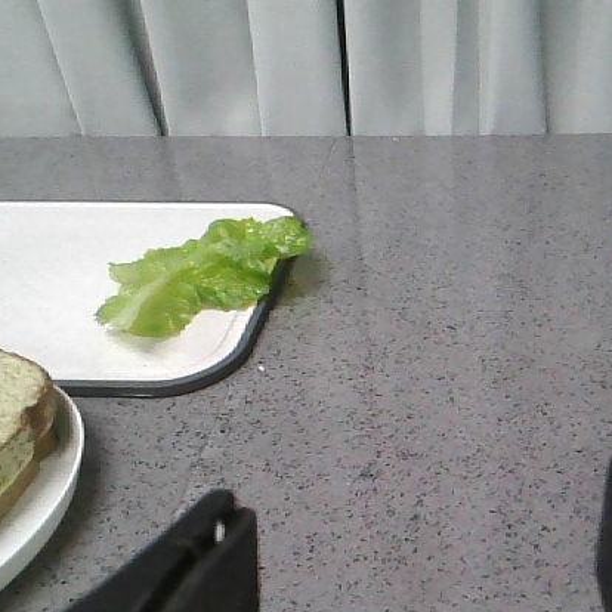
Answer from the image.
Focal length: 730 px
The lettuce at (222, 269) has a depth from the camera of 47.6 cm.
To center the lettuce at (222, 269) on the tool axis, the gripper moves 12.8 cm left and 5.5 cm down.
